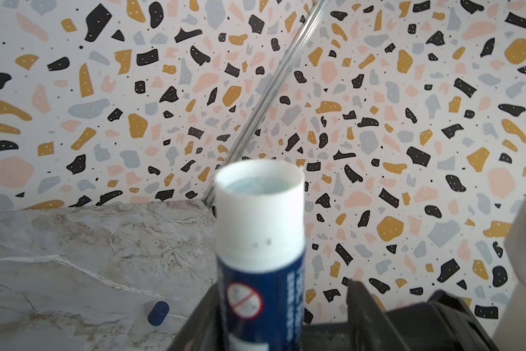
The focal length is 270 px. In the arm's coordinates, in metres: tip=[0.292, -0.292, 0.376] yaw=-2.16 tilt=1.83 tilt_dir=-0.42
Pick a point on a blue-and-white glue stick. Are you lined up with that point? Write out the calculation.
Blue-and-white glue stick: pixel (252, 262)
Where the gripper would land, going straight down: below the image
Error right in the image: about -0.024 m
Error up in the image: about -0.024 m (as if seen from straight overhead; perspective puts the point's pixel above the landing spot)
Image right, in the arm's axes = (cos(yaw), sin(yaw)) = (cos(-2.16), sin(-2.16)) = (-0.556, -0.831)
Image up, in the arm's axes = (-sin(yaw), cos(yaw)) = (0.831, -0.556)
Move = error right * image right + error up * image up = -0.024 * (-0.556, -0.831) + (-0.024) * (0.831, -0.556) = (-0.007, 0.033) m
New position = tip + move = (0.292, -0.292) + (-0.007, 0.033) = (0.285, -0.259) m
Distance to move = sqrt((-0.007)^2 + 0.033^2) = 0.034 m
Lined up (within 0.02 m)? 0.034 >= 0.02, so no
